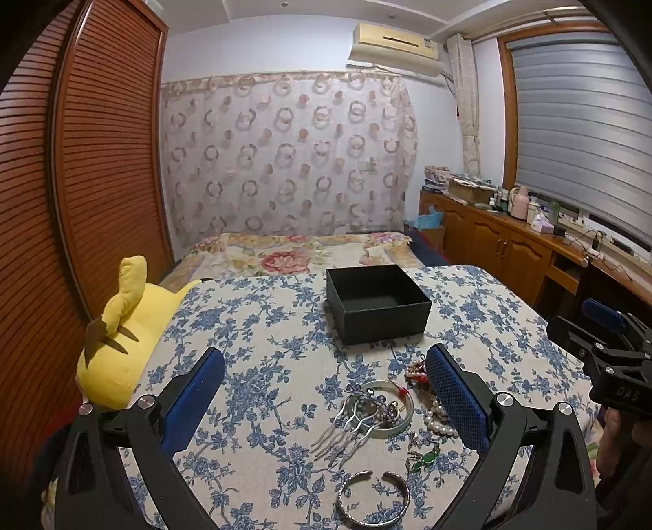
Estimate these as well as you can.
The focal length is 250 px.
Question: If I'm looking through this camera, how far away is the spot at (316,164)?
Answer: 2.023 m

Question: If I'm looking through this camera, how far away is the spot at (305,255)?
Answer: 1.347 m

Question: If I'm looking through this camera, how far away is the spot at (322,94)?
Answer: 1.741 m

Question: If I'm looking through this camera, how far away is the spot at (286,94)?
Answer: 1.695 m

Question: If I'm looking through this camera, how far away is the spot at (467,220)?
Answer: 1.647 m

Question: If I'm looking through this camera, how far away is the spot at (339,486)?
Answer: 0.163 m

